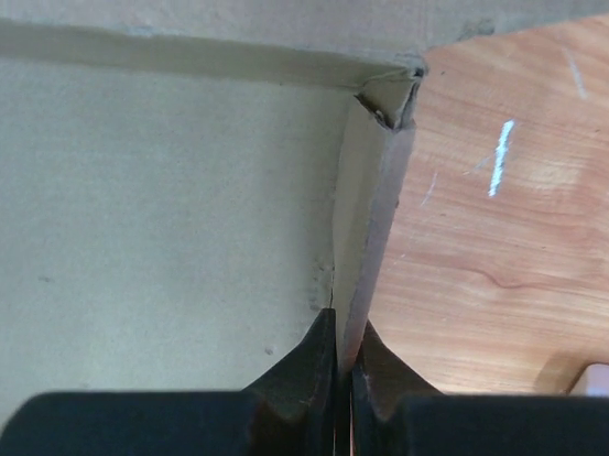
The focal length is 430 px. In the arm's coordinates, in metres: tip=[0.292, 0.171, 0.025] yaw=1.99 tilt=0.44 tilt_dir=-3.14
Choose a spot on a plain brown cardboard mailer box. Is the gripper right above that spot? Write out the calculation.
Plain brown cardboard mailer box: at (204, 153)
Going straight down, the gripper lands at: (324, 304)
Offset right in the picture: about -0.035 m
Offset up in the picture: about 0.056 m
Picture right, in the arm's axes = (cos(yaw), sin(yaw)) = (cos(1.99), sin(1.99)) = (-0.407, 0.913)
Picture up, in the arm's axes = (-sin(yaw), cos(yaw)) = (-0.913, -0.407)
Move = offset right * picture right + offset up * picture up = -0.035 * (-0.407, 0.913) + 0.056 * (-0.913, -0.407) = (-0.037, -0.055) m
Goal = tip + move = (0.292, 0.171) + (-0.037, -0.055) = (0.255, 0.116) m
Distance to move = sqrt((-0.037)^2 + (-0.055)^2) = 0.066 m
Lined up (within 0.02 m)? 0.066 >= 0.02, so no
